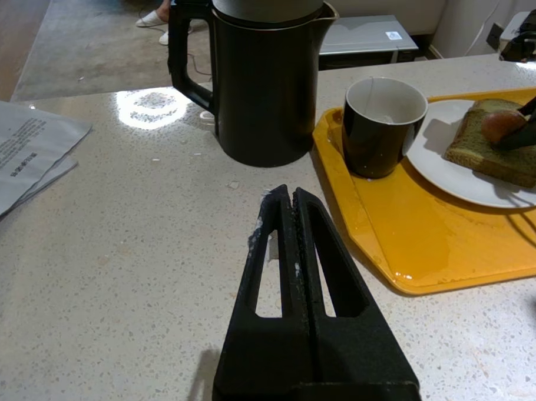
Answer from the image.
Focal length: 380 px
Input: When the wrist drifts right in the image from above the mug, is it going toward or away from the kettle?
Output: away from
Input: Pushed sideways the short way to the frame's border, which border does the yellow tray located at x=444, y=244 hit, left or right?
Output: right
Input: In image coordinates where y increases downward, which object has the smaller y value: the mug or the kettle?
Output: the kettle
